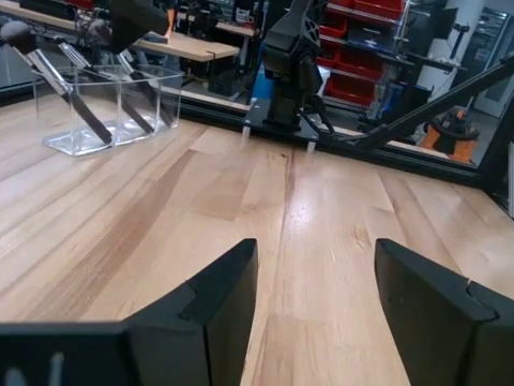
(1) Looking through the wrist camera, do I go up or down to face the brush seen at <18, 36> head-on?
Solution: Up
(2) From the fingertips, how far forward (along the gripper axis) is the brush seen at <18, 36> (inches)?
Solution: 10.2 inches
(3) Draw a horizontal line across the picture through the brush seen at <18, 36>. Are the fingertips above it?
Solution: No
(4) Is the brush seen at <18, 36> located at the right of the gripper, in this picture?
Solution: No
